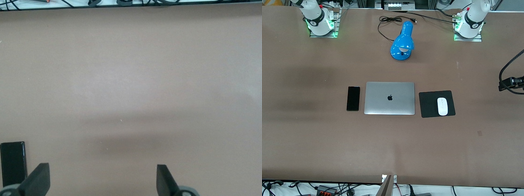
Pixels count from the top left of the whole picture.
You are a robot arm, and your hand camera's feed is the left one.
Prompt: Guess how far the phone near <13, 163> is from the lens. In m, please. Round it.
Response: 0.55 metres

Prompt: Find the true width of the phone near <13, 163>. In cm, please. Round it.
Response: 8 centimetres

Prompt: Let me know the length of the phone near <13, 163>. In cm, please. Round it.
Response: 13 centimetres

